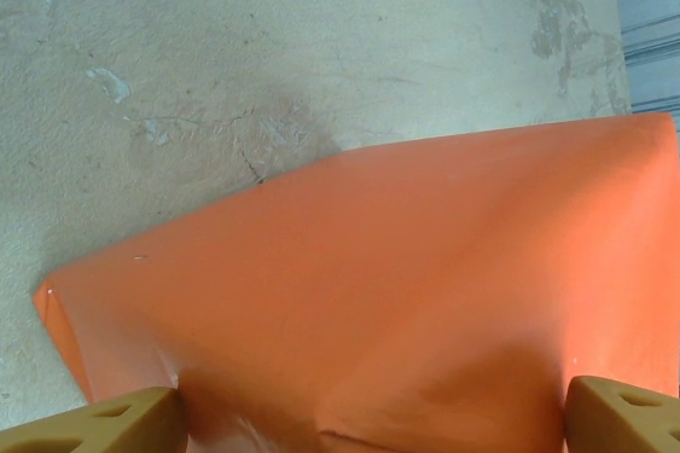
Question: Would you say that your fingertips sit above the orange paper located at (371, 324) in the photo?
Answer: No.

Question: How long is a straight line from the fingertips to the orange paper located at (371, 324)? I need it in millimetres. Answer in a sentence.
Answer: The separation between the fingertips and the orange paper located at (371, 324) measures 26 millimetres.

